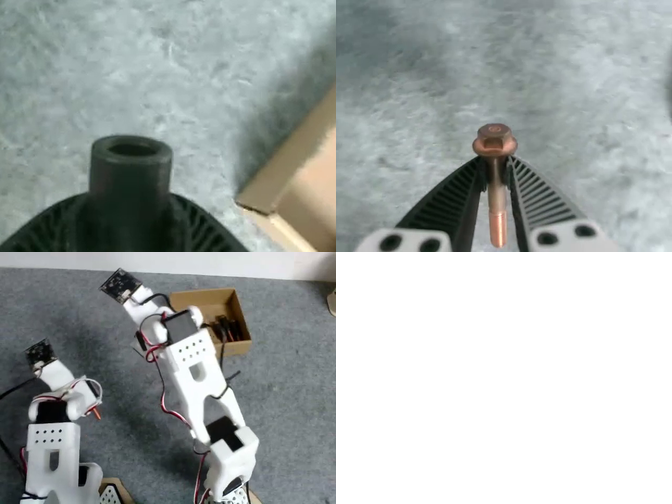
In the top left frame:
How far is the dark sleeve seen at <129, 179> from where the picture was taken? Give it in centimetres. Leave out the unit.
11.1
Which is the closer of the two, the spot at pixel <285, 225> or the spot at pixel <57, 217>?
spot at pixel <57, 217>
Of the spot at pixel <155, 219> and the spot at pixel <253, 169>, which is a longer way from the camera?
spot at pixel <253, 169>
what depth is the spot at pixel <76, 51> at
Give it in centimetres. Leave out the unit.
27.5
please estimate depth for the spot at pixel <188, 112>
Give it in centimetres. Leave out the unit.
28.8
